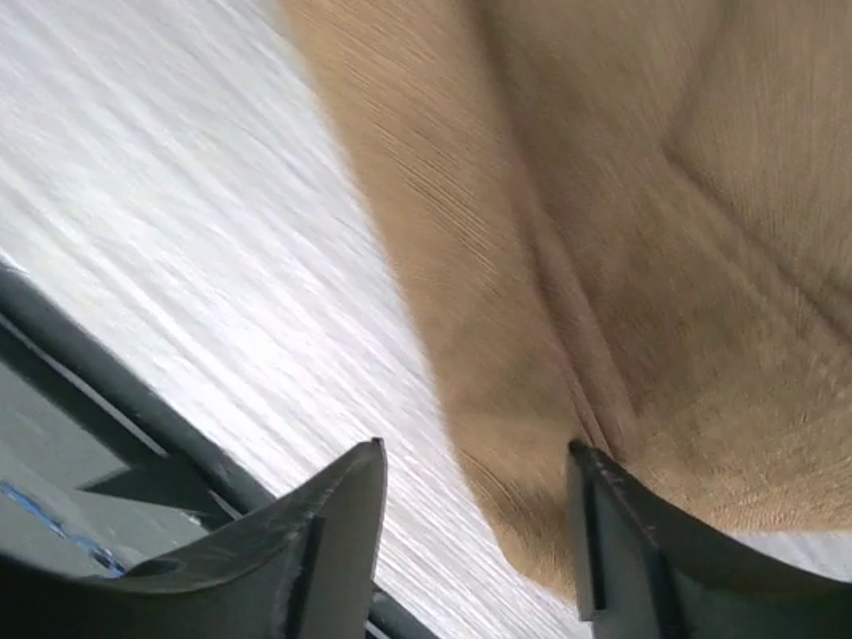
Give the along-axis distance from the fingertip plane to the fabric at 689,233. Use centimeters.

3.9 cm.

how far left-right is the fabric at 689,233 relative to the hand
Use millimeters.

Right: 50 mm.

